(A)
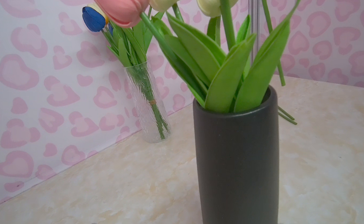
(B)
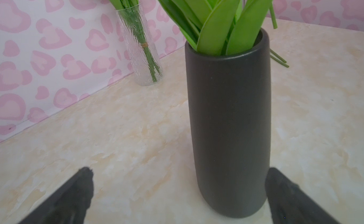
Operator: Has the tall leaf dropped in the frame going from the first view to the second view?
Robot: No.
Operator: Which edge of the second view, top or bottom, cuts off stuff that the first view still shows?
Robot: Top.
